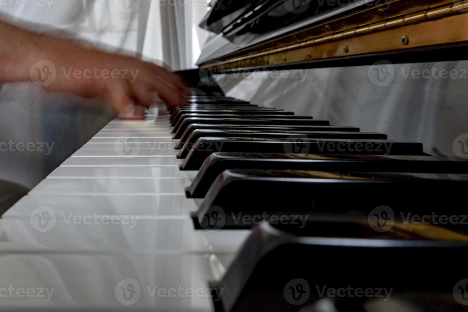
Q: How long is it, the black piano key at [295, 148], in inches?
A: approx. 3.3 inches
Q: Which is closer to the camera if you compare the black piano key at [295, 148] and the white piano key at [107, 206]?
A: the white piano key
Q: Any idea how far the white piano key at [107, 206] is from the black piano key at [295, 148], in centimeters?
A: approx. 7.8 centimeters
